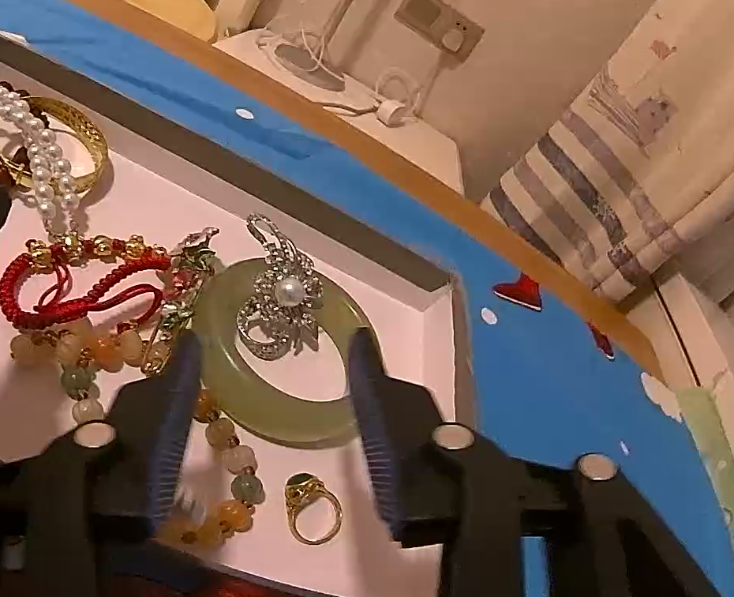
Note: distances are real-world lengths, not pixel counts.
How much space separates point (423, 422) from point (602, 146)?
0.734 m

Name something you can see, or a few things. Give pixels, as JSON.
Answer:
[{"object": "jade bangle", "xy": [273, 415]}]

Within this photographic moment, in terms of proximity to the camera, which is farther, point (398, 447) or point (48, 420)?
point (48, 420)

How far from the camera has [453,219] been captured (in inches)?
14.68

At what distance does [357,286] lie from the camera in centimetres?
25.1

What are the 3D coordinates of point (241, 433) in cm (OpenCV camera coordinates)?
(-4.2, 4.8, 16.3)

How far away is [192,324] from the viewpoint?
0.162 meters

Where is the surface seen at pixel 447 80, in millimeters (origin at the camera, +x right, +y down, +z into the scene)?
(185, -453, 954)

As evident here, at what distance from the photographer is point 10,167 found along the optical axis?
0.152 m

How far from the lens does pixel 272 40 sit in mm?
858

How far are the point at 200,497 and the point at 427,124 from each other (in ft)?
3.248

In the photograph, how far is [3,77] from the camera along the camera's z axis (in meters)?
0.178

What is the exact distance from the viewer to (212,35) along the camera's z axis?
0.765 metres

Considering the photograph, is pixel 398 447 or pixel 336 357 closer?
pixel 398 447

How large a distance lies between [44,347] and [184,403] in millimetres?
75

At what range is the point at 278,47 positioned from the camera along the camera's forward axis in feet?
2.713

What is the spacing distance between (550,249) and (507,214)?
0.306 ft

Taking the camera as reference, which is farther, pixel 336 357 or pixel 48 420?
pixel 336 357
